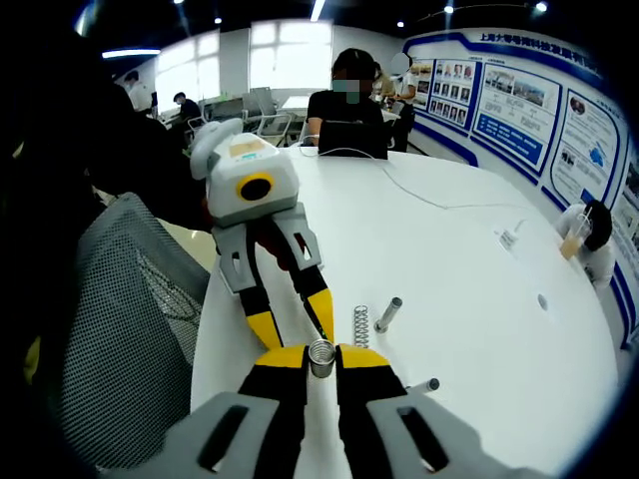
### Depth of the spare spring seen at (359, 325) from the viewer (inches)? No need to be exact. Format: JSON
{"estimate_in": 9}

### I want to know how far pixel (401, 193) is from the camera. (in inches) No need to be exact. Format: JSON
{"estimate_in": 18}

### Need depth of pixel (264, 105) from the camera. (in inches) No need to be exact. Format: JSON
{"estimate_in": 72}

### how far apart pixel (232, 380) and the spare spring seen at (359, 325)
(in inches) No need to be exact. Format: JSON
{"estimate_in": 6}

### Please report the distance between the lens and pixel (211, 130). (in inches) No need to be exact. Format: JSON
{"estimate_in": 5}

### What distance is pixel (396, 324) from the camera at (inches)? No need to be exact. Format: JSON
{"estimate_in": 9}

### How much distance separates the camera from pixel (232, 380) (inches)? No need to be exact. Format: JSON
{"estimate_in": 7}

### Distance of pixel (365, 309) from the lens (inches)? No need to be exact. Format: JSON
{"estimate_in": 9}

